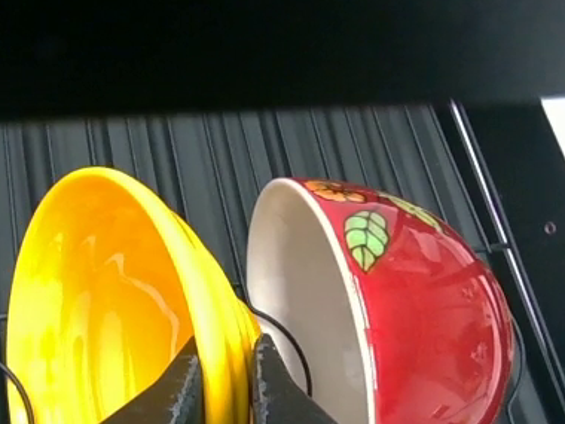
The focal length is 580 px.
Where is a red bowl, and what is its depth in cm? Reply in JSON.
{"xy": [427, 339], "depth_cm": 14.8}
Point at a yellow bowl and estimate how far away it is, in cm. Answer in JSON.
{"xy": [92, 317], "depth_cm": 19.6}
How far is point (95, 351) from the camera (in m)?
0.197
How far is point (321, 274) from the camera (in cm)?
20.7
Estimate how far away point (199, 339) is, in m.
0.127
